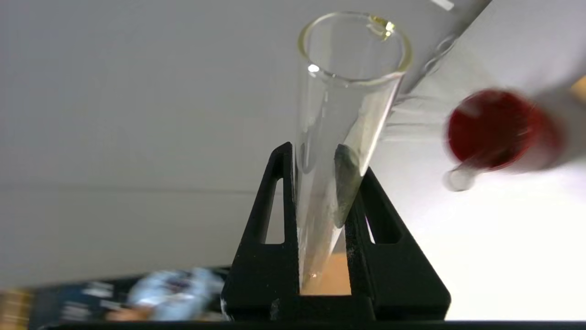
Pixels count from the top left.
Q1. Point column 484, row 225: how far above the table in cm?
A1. Around 0.0 centimeters.

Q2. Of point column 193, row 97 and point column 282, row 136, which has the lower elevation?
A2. Point column 282, row 136.

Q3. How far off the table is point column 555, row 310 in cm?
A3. Around 0.0 centimeters.

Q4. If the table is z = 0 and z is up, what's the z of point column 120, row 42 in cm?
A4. Around 40.2 centimeters.

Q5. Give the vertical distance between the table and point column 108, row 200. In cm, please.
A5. Around 40.3 centimeters.

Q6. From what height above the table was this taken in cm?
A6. Around 39.2 centimeters.

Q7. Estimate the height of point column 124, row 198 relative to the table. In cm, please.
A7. Around 38.0 centimeters.

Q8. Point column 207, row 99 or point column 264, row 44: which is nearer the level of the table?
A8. Point column 264, row 44.

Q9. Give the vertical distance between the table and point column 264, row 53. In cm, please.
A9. Around 24.9 centimeters.

